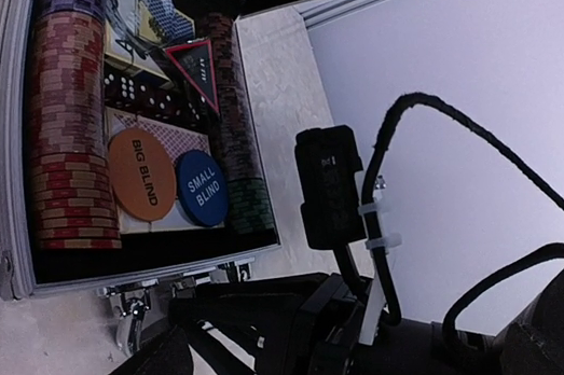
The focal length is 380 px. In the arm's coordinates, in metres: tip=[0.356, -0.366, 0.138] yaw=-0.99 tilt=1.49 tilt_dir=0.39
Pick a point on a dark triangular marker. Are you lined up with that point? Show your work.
Dark triangular marker: pixel (192, 57)
Going straight down, the gripper lands at: (80, 371)
Error right in the picture ≈ -0.049 m, after correcting for the viewing angle (in raw pixels, the point is right of the landing spot)
Error up in the picture ≈ 0.189 m
Picture right, in the arm's axes = (cos(yaw), sin(yaw)) = (cos(-0.99), sin(-0.99)) = (0.549, -0.836)
Picture up, in the arm's axes = (-sin(yaw), cos(yaw)) = (0.836, 0.549)
Move = error right × picture right + error up × picture up = -0.049 × (0.549, -0.836) + 0.189 × (0.836, 0.549) = (0.131, 0.145) m
Goal = tip + move = (0.356, -0.366) + (0.131, 0.145) = (0.487, -0.221) m
Distance to move = √(0.131² + 0.145²) = 0.195 m
Lined up (within 0.02 m)? 0.195 ≥ 0.02, so no
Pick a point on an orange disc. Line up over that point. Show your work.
Orange disc: pixel (141, 170)
Going straight down, the gripper lands at: (80, 371)
Error right in the picture ≈ -0.031 m, after correcting for the viewing angle (in raw pixels, the point is right of the landing spot)
Error up in the picture ≈ 0.092 m
Picture right, in the arm's axes = (cos(yaw), sin(yaw)) = (cos(-0.99), sin(-0.99)) = (0.549, -0.836)
Picture up, in the arm's axes = (-sin(yaw), cos(yaw)) = (0.836, 0.549)
Move = error right × picture right + error up × picture up = -0.031 × (0.549, -0.836) + 0.092 × (0.836, 0.549) = (0.060, 0.076) m
Goal = tip + move = (0.356, -0.366) + (0.060, 0.076) = (0.416, -0.290) m
Distance to move = √(0.060² + 0.076²) = 0.097 m
Lined up to begin with (within 0.02 m)? 0.097 ≥ 0.02, so no
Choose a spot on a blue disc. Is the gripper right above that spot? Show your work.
Blue disc: pixel (202, 186)
Going straight down, the gripper lands at: (80, 371)
Error right in the picture ≈ 0.009 m
Error up in the picture ≈ 0.122 m
Picture right, in the arm's axes = (cos(yaw), sin(yaw)) = (cos(-0.99), sin(-0.99)) = (0.549, -0.836)
Picture up, in the arm's axes = (-sin(yaw), cos(yaw)) = (0.836, 0.549)
Move = error right × picture right + error up × picture up = 0.009 × (0.549, -0.836) + 0.122 × (0.836, 0.549) = (0.107, 0.059) m
Goal = tip + move = (0.356, -0.366) + (0.107, 0.059) = (0.463, -0.307) m
Distance to move = √(0.107² + 0.059²) = 0.122 m
Lined up (within 0.02 m)? 0.122 ≥ 0.02, so no
